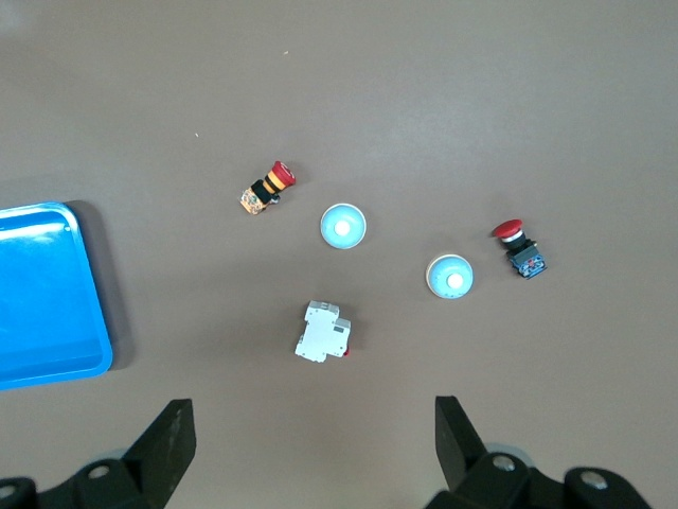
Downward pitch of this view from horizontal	80 degrees
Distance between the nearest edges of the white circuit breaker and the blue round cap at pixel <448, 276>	4.8 inches
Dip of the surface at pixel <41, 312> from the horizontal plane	1 degree
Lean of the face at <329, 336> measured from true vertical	88 degrees
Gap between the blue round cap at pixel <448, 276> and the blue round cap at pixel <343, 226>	4.0 inches
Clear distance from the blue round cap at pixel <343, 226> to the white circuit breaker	3.1 inches
